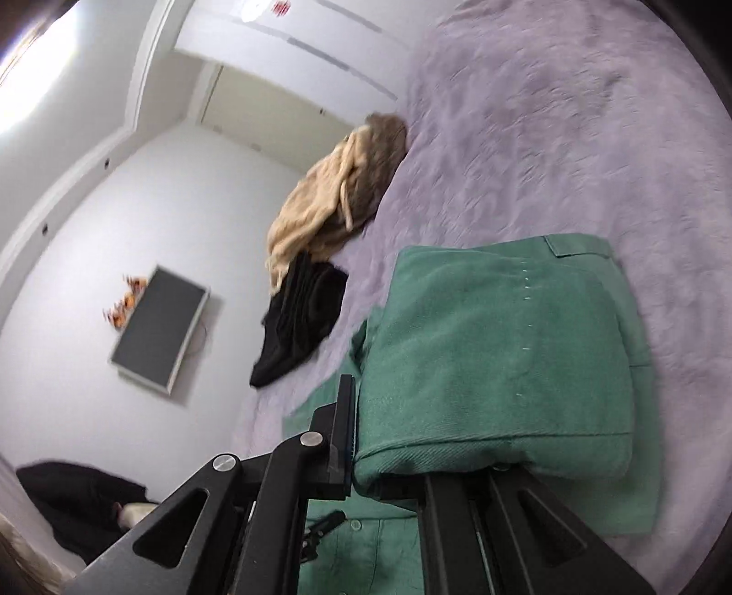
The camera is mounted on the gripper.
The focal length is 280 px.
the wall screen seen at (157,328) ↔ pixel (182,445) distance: 2.2 feet
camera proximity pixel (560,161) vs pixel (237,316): pixel (560,161)
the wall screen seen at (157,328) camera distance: 4.3 feet
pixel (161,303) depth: 4.5 feet
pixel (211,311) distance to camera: 5.2 feet
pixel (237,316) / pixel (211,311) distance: 0.6 feet
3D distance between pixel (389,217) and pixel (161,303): 5.0 feet
